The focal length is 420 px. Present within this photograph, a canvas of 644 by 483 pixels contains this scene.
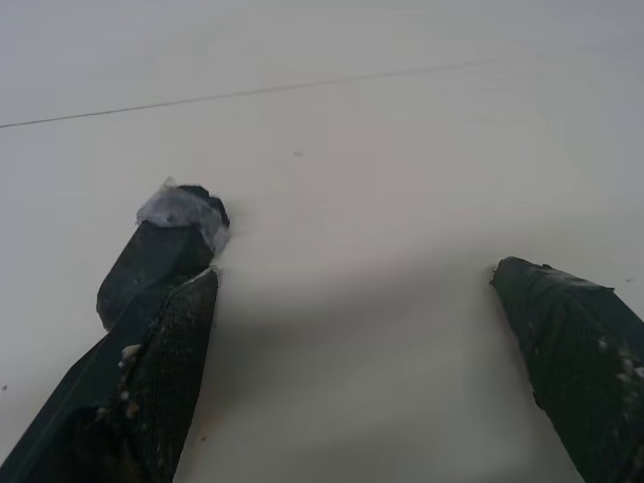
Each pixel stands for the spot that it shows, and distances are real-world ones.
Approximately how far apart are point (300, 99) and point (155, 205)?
0.078 meters

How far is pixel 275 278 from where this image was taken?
0.373ft

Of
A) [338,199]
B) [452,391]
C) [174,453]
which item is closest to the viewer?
[174,453]

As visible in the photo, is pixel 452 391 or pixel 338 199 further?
pixel 338 199

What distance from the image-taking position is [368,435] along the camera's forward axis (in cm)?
9.2

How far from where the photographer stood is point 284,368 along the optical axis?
9.9cm

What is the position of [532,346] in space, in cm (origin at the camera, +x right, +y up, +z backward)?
(4.2, -2.1, -8.3)

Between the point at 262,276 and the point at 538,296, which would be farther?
the point at 262,276

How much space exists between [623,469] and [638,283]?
72 millimetres

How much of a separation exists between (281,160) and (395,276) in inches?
2.19

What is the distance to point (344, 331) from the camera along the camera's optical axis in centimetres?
10.5

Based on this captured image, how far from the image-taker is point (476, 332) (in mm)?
105

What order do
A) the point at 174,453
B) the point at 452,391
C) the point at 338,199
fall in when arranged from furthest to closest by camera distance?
the point at 338,199, the point at 452,391, the point at 174,453

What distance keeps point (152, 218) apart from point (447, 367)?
0.081 meters

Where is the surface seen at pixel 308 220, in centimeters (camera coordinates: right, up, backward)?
(-0.4, 0.6, -12.5)

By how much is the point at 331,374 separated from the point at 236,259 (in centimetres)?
4.1

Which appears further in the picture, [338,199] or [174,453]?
[338,199]

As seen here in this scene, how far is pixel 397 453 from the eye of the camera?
9.0 centimetres

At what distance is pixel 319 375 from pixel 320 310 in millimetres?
17

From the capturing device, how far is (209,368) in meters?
0.099

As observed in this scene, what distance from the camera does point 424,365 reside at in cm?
10.1

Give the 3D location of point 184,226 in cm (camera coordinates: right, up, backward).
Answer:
(-3.4, 0.4, -10.4)

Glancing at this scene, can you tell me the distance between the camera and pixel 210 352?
4.00 inches
